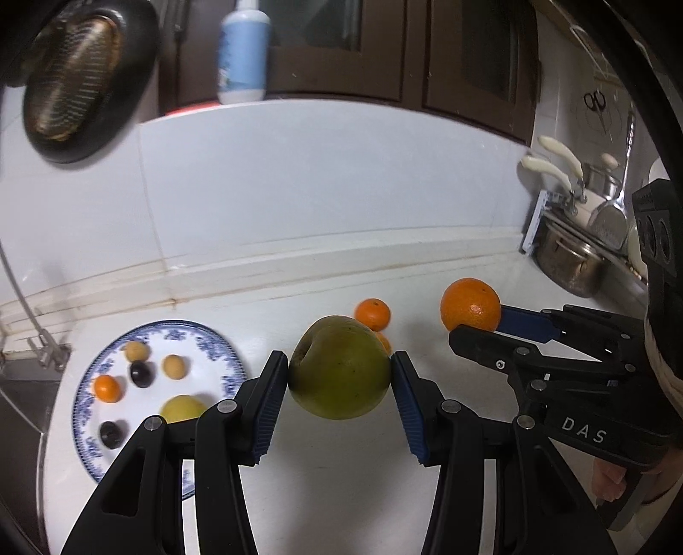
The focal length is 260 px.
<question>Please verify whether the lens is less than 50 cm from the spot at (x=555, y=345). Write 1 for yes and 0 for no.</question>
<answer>1</answer>
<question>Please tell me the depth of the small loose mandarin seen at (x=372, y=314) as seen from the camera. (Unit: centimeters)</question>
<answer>28.9 cm</answer>
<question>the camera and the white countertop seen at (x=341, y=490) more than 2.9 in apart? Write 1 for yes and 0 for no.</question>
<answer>1</answer>
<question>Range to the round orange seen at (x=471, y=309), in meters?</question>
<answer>0.144 m</answer>
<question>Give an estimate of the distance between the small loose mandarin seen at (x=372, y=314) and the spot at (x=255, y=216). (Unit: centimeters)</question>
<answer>19.0 cm</answer>
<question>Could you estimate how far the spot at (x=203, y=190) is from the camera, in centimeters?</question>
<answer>27.0 cm</answer>
